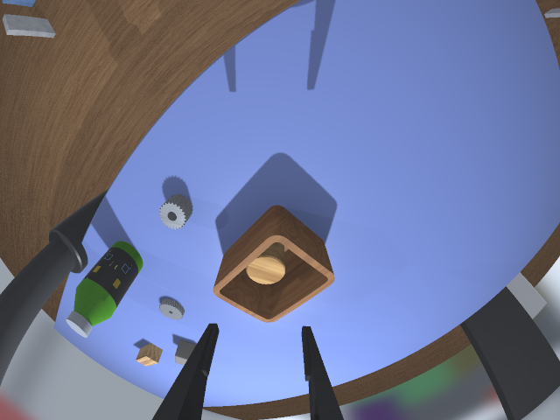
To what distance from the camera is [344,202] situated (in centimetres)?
22.3

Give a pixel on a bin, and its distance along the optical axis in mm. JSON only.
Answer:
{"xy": [297, 270], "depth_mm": 250}

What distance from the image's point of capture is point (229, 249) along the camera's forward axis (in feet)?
0.792

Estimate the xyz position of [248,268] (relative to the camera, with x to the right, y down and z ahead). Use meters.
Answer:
(-0.030, 0.054, 0.200)

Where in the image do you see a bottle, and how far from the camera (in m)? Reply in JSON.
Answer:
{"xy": [104, 287], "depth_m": 0.179}

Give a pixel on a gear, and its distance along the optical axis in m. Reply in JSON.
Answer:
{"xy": [178, 208], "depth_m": 0.199}

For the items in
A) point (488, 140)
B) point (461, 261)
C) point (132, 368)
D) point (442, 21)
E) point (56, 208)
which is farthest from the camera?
point (56, 208)

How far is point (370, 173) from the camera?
0.684 ft

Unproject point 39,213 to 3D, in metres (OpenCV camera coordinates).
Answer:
(-2.120, 0.035, 1.106)

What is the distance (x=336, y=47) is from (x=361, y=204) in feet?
0.522

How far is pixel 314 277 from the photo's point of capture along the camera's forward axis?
0.216 m

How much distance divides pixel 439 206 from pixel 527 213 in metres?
0.286

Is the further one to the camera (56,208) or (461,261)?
(56,208)

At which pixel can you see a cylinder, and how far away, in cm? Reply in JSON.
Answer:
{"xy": [269, 265], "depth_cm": 19.9}

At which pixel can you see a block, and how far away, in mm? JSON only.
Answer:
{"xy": [149, 354], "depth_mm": 344}

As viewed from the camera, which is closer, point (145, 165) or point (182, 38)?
point (145, 165)

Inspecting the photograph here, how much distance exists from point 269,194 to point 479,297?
20.88 inches

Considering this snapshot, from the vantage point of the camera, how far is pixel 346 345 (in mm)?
356

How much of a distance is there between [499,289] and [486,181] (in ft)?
1.238

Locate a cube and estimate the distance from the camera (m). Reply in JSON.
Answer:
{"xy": [184, 352], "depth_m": 0.328}

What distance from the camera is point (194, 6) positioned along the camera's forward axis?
2.123 ft

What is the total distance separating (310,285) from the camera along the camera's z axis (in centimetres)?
21.3

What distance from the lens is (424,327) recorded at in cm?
35.5
